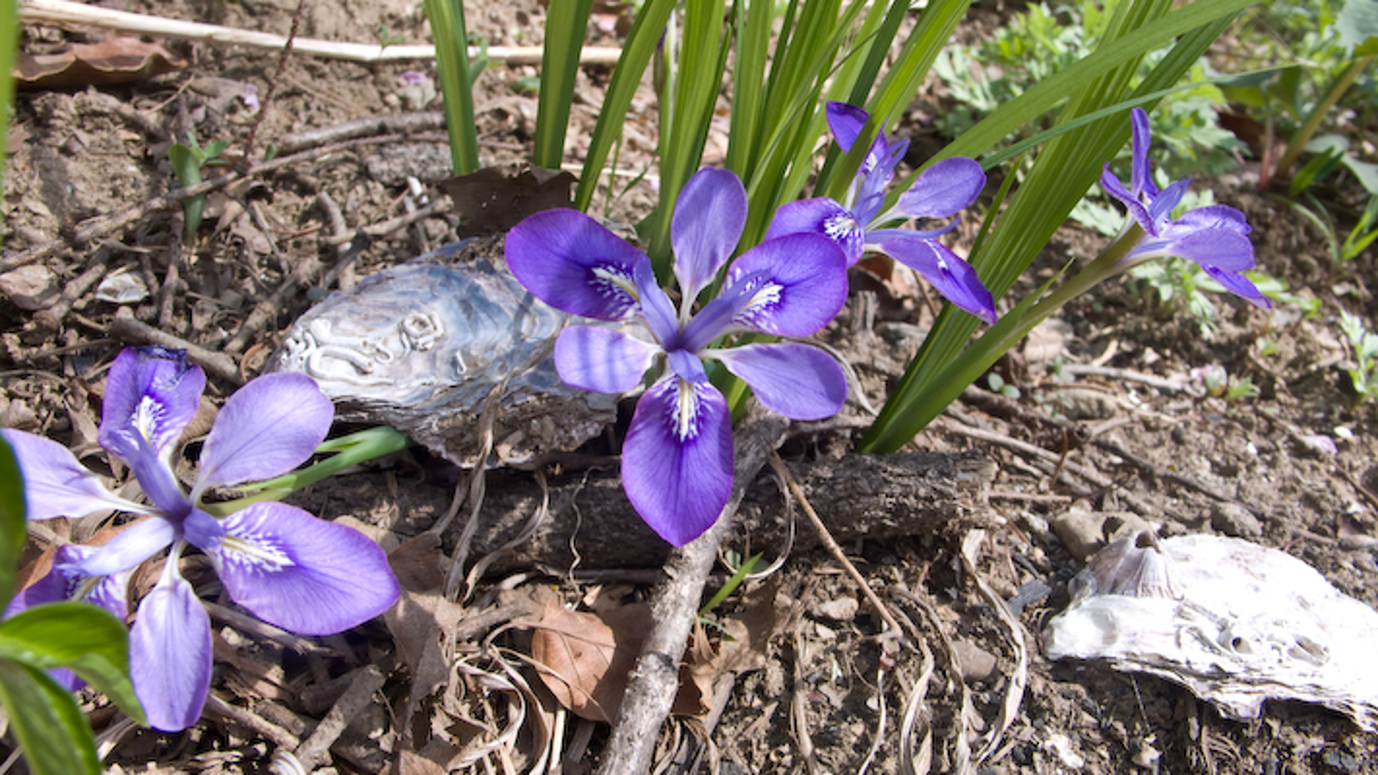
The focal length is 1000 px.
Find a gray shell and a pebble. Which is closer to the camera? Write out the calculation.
Gray shell: pixel (446, 359), depth: about 26.5 cm
Pebble: pixel (1094, 529), depth: about 29.8 cm
Comparison: 26.5 < 29.8
Closer to the camera: gray shell
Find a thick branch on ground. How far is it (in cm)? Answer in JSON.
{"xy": [756, 518], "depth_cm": 27.6}
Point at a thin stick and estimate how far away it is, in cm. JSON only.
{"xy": [834, 545], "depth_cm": 27.1}
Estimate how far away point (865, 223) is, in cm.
23.4
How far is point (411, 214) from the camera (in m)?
0.330
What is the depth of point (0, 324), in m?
0.282
